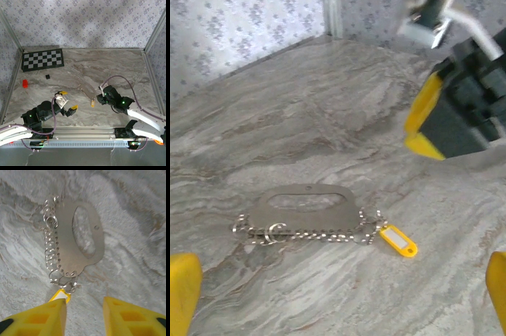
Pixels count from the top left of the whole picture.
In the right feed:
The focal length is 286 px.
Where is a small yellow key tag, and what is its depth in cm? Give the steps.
Position in the image: (399, 241)
Edge pixels: (383, 227), (414, 255)
Span in pixels = √((414 − 383)² + (255 − 227)²) = 42 px
Physical span ≈ 4.5 cm
Depth = focal length × physical span ÷ span in pixels = 286 × 4.5 ÷ 42 = 30.6 cm
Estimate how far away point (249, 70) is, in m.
0.69
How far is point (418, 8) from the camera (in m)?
0.19
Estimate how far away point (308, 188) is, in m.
0.39
